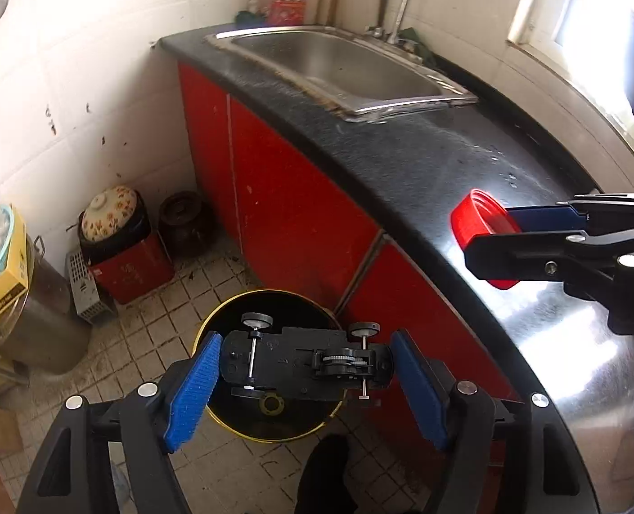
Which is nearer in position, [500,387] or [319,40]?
[500,387]

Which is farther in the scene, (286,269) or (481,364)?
(286,269)

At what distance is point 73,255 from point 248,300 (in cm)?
88.1

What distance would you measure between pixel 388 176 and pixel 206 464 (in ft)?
3.011

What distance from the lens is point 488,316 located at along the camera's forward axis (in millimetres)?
179

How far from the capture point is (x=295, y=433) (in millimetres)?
351

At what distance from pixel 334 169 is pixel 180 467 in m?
0.941

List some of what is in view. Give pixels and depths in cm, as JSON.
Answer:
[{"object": "lid", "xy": [482, 221], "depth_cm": 10.1}, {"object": "black toy car chassis", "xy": [304, 365], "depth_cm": 11.0}]

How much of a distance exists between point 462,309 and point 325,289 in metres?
0.315

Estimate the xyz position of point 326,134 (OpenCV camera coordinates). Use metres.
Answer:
(0.011, -0.124, 0.261)

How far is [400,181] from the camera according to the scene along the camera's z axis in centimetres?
23.7

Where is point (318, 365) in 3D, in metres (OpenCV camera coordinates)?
(0.001, 0.044, 0.107)

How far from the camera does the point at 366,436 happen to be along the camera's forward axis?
29.99 inches

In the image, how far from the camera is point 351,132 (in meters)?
0.271

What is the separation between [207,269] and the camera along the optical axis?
100.6cm

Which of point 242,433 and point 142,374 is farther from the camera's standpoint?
point 142,374

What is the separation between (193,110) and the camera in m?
0.650

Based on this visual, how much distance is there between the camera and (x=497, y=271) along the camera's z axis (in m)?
0.094
